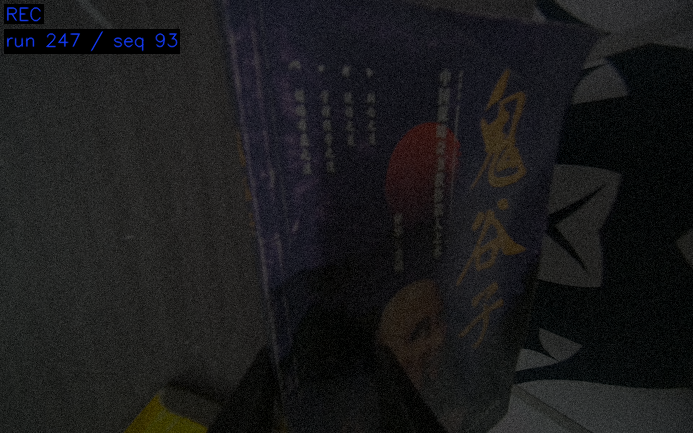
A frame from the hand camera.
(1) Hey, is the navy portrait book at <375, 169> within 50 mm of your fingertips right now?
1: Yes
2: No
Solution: 2
